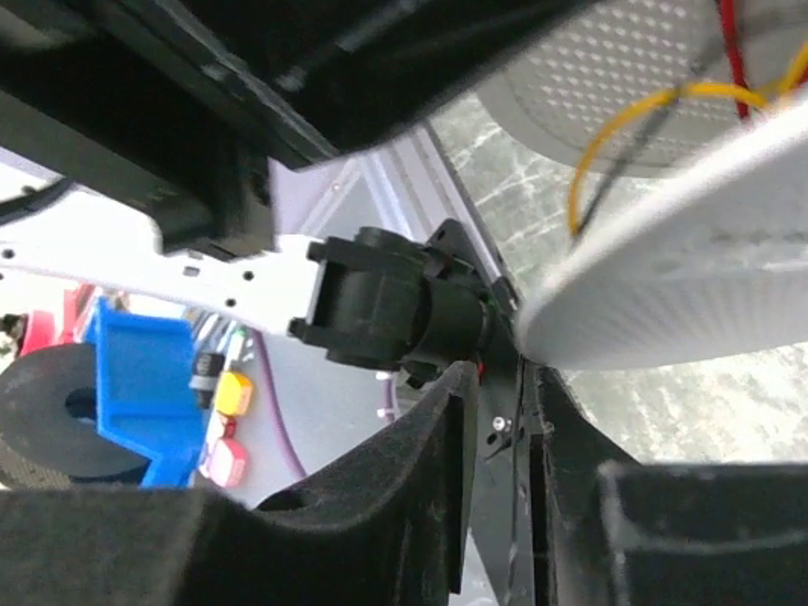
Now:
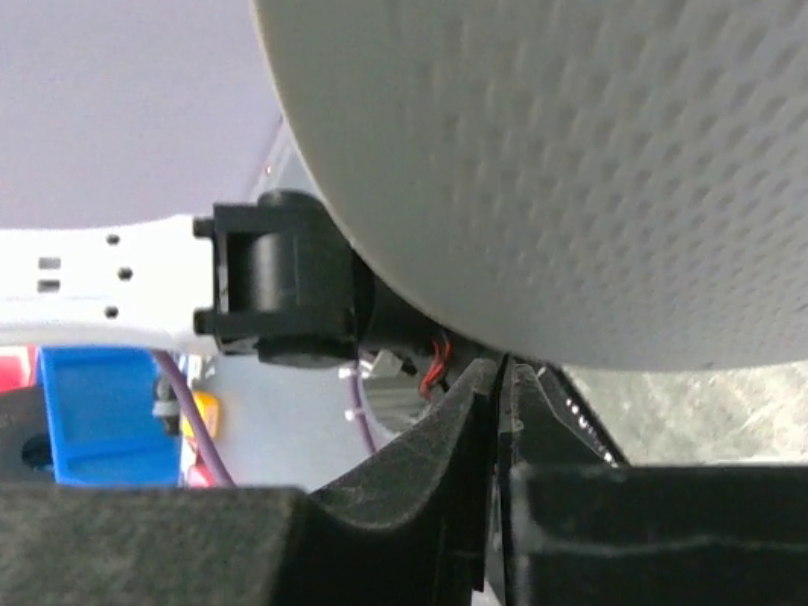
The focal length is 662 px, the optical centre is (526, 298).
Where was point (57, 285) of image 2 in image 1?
[197, 271]
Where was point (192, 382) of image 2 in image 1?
[230, 363]
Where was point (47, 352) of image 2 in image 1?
[104, 315]
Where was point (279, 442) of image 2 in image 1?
[307, 428]
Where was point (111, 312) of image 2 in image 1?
[230, 303]
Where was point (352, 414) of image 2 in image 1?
[383, 413]
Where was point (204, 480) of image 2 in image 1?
[230, 452]
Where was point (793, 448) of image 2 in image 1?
hidden
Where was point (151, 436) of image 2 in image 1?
[185, 406]
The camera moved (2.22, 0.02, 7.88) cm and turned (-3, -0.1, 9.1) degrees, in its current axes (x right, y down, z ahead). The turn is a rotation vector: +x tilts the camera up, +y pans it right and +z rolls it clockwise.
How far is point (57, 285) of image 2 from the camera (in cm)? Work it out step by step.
In image 1: (197, 271)
Lens distortion: small
With the camera's turn undone = (197, 271) rotated by (3, 0.1, -9.1) degrees = (195, 289)
Parallax in x = 195 - 57 = 138 px
Pixels from centre = 195 - 526 = -331 px
Depth = (focal length * move right - pixels from centre * move ahead) / parallax = (662 * 2.22 - (-331) * 7.88) / 138 = (1469.64 - (-2608.28)) / 138 = 4077.92 / 138 = 29.6 cm
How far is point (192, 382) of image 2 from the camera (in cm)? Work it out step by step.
In image 1: (230, 363)
Lens distortion: small
With the camera's turn undone = (230, 363) rotated by (3, 0.1, -9.1) degrees = (244, 374)
Parallax in x = 244 - 192 = 52 px
Pixels from centre = 244 - 526 = -282 px
Depth = (focal length * move right - pixels from centre * move ahead) / parallax = (662 * 2.22 - (-282) * 7.88) / 52 = (1469.64 - (-2222.16)) / 52 = 3691.8 / 52 = 71.0 cm
